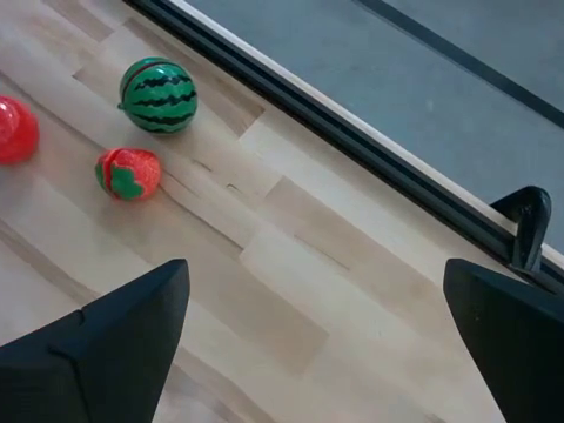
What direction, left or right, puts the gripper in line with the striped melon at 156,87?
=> left
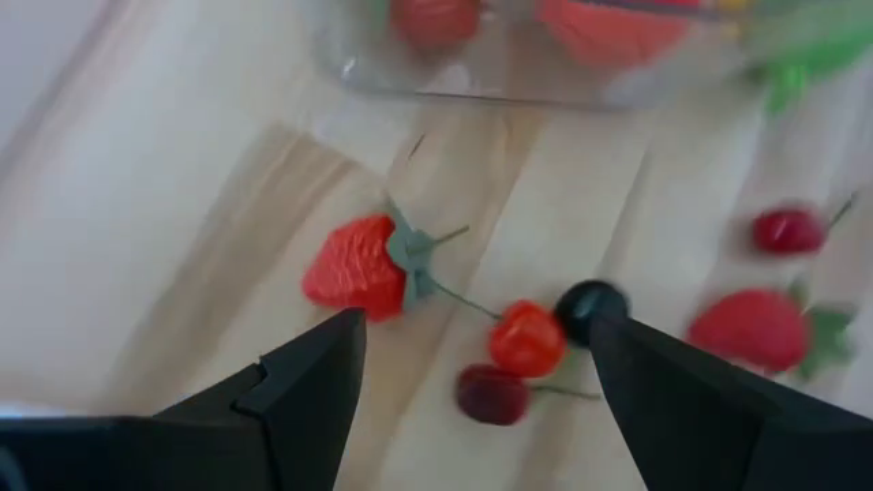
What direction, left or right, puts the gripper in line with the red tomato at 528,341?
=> right
